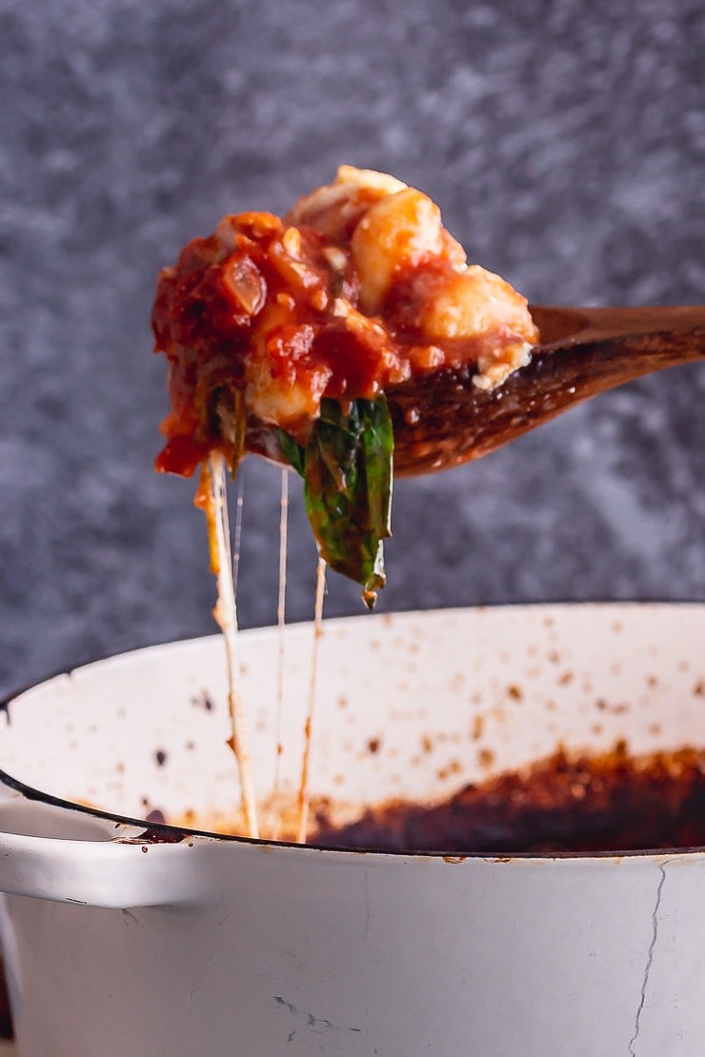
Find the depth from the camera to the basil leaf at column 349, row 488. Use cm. Depth: 45.6 centimetres.
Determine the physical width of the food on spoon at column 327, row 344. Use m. I'd estimate 0.084 metres.
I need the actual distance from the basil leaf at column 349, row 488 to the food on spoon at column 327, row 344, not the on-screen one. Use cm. 3.5 centimetres
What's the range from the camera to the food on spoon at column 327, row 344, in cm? 44.5 centimetres.
